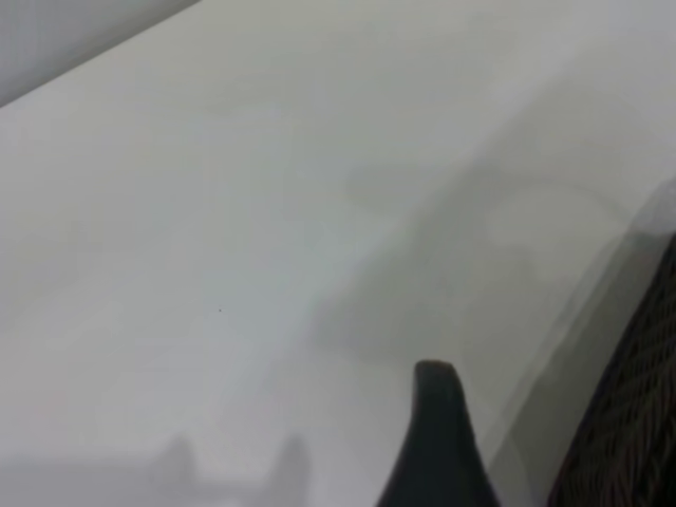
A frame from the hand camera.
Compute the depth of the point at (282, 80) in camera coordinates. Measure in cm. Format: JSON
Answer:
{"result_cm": 41.0}
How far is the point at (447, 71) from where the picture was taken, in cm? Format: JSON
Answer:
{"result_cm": 45.0}
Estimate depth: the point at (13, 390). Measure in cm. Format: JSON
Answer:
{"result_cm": 31.0}
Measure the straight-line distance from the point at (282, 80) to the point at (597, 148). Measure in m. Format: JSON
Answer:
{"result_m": 0.228}
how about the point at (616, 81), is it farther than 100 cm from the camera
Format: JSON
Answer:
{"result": false}
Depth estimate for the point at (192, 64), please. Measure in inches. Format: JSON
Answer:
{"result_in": 15.6}
